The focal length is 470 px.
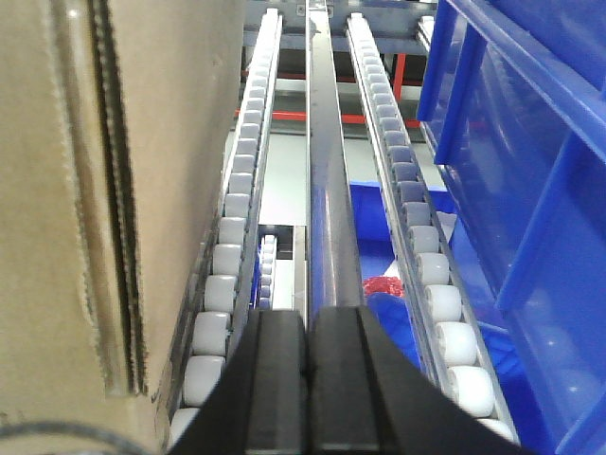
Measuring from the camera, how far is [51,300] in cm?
13.2

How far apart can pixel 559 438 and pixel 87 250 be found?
0.259m

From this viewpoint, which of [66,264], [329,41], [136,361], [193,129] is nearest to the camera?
[66,264]

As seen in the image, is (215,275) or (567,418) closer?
(567,418)

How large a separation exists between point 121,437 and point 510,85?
31.6 centimetres

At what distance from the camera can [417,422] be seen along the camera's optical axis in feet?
0.222

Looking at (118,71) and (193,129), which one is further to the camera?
(193,129)

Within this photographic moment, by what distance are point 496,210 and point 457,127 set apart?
0.118m

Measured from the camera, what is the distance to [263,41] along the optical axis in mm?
767

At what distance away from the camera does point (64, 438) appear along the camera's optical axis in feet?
0.564

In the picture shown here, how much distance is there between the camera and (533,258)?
300 mm

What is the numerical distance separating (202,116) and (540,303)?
231mm

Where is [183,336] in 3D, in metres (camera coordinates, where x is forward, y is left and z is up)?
(0.302, 0.076, -0.079)

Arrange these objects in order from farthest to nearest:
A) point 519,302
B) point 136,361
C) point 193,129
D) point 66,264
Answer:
point 519,302
point 193,129
point 136,361
point 66,264

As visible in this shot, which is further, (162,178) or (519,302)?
(519,302)

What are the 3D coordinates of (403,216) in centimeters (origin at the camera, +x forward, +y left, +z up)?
(42.9, -9.1, -0.5)

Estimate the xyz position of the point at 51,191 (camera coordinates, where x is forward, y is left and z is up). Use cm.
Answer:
(11.3, 5.9, 0.5)

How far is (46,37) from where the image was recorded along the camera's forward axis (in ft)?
0.314

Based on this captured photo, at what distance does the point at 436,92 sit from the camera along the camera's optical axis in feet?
1.796

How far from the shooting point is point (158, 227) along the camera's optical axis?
179 millimetres

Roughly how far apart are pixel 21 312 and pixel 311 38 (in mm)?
707

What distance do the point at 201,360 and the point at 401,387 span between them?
0.255 m

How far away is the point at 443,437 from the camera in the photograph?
0.065 metres
